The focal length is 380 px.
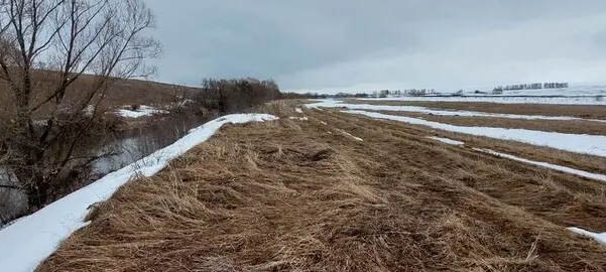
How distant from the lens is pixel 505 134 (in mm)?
17991

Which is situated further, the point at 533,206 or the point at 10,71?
the point at 10,71

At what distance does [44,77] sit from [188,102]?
34.7m

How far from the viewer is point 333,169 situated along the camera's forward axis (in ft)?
27.2

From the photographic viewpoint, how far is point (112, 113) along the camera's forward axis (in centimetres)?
1934

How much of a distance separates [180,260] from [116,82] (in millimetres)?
15995

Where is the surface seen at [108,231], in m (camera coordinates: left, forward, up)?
(2.73, 5.16, -1.34)

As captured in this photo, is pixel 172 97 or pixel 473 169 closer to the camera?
pixel 473 169

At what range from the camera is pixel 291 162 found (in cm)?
941

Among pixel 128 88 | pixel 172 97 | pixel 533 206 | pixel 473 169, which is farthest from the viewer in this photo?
pixel 172 97

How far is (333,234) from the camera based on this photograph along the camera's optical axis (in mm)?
4623

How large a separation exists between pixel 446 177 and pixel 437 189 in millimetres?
1204

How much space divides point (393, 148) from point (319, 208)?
23.5ft

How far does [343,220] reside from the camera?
200 inches

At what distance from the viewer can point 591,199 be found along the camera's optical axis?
21.2 feet

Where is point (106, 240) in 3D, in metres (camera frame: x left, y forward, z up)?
(2.60, 4.85, -1.38)

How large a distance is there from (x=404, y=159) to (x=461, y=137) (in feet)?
22.1

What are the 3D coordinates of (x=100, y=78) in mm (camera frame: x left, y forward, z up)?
(9358, 17049, 2672)

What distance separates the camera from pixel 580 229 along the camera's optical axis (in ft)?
17.0

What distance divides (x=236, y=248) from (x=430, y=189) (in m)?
4.12

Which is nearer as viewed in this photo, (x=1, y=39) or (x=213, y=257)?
(x=213, y=257)

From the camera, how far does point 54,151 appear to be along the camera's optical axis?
16786 millimetres

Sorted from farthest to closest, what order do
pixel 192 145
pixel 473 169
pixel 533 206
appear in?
pixel 192 145 → pixel 473 169 → pixel 533 206
